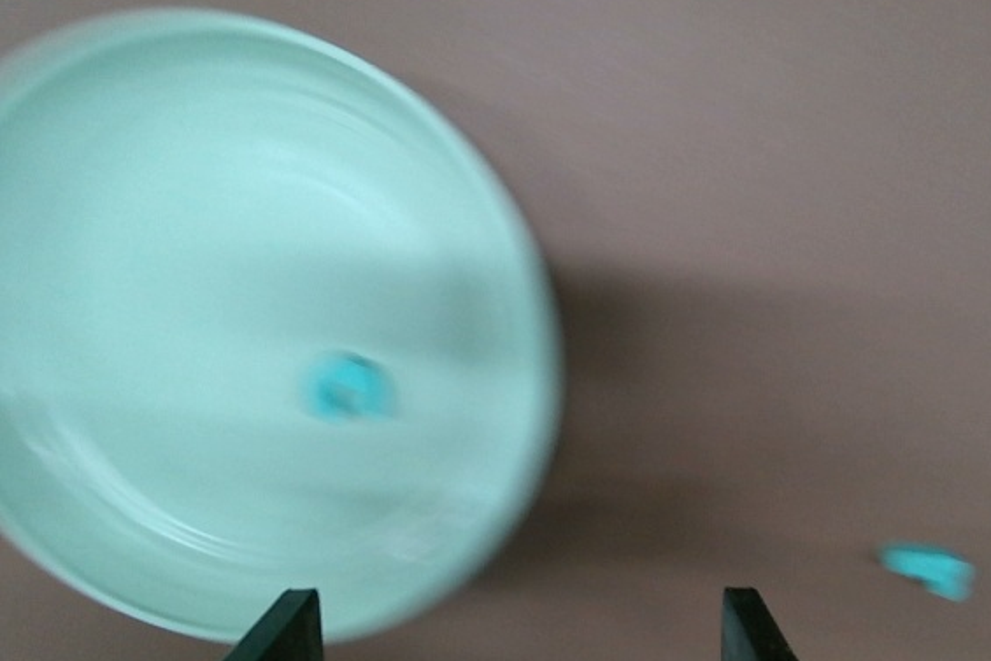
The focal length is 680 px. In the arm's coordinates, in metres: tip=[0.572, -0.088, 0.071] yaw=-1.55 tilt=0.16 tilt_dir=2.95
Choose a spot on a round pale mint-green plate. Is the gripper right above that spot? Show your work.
Round pale mint-green plate: pixel (278, 330)
Going straight down, the gripper lands at: (544, 467)
Error right in the image ≈ -0.088 m
Error up in the image ≈ 0.052 m
Image right, in the arm's axes = (cos(yaw), sin(yaw)) = (cos(-1.55), sin(-1.55)) = (0.021, -1.000)
Image up, in the arm's axes = (-sin(yaw), cos(yaw)) = (1.000, 0.021)
Move = error right * image right + error up * image up = -0.088 * (0.021, -1.000) + 0.052 * (1.000, 0.021) = (0.050, 0.089) m
New position = tip + move = (0.572, -0.088) + (0.050, 0.089) = (0.622, 0.001) m
Distance to move = sqrt(0.050^2 + 0.089^2) = 0.102 m
Lined up (within 0.02 m)? 0.102 >= 0.02, so no
